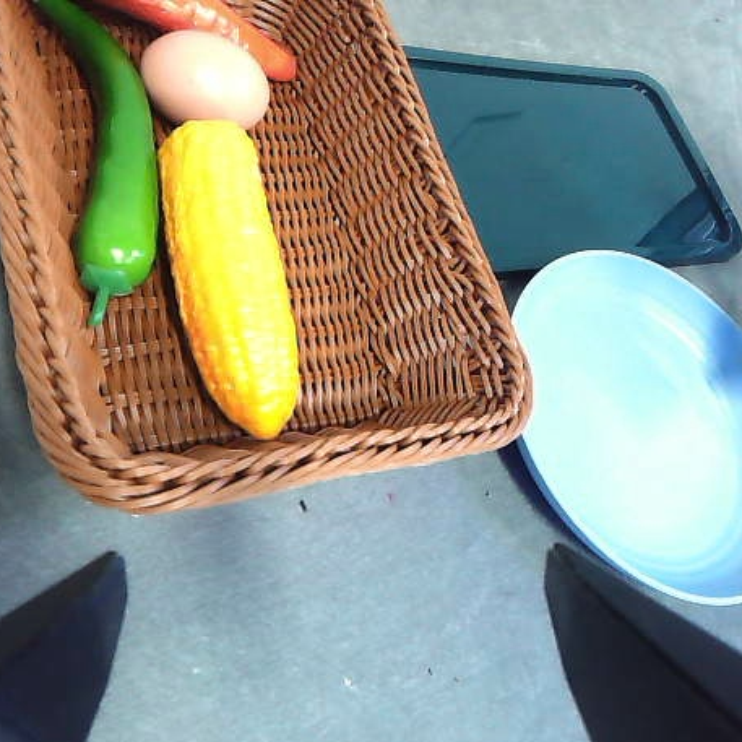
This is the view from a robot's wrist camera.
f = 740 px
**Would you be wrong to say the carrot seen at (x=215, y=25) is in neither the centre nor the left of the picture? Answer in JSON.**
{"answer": "yes"}

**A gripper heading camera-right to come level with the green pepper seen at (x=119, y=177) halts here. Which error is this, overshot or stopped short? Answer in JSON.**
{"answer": "overshot"}

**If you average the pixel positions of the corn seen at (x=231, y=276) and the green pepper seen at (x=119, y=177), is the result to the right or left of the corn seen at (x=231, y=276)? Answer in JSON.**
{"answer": "left"}

